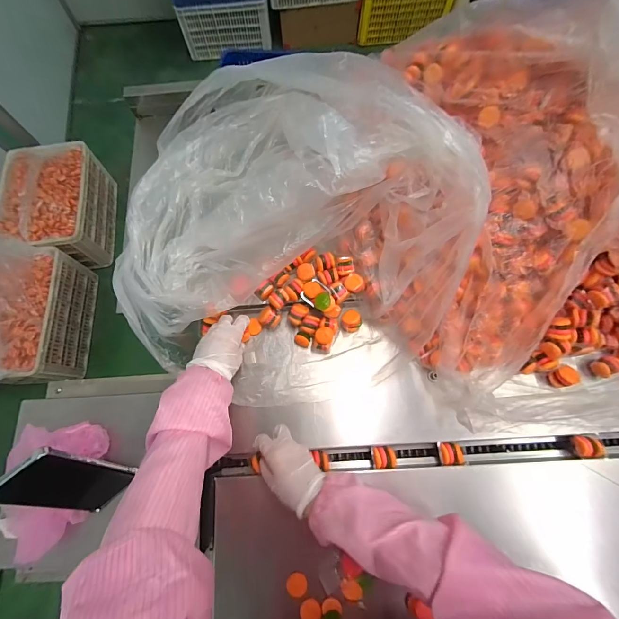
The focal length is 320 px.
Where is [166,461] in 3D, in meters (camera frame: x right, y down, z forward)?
(-0.154, 0.161, 0.339)

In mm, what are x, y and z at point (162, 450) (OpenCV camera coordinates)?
(-163, 154, 348)

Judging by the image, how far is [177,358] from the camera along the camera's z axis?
0.541m

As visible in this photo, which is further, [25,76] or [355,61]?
[25,76]

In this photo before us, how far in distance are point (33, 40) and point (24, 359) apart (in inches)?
59.26

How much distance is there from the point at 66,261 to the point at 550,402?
152.1 cm

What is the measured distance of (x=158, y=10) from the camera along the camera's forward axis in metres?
1.870

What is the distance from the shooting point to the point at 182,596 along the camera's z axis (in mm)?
238

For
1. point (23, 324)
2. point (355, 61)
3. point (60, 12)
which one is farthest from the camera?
point (60, 12)

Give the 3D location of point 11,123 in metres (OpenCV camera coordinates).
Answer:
(-1.299, -0.812, 1.309)

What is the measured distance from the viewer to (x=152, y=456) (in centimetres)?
34.3

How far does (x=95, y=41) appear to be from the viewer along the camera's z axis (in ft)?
5.693

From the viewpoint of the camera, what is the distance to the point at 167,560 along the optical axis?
0.844 ft

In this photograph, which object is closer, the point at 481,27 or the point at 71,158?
the point at 481,27

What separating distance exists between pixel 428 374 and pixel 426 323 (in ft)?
0.291

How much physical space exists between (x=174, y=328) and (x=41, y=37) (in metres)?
1.987

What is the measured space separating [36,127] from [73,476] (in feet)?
5.827

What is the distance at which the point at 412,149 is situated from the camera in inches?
16.40

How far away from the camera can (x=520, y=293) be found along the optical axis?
1.655 feet

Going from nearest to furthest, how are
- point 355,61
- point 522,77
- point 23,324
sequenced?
point 355,61
point 522,77
point 23,324

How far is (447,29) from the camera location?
544mm

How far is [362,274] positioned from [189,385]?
0.318 metres
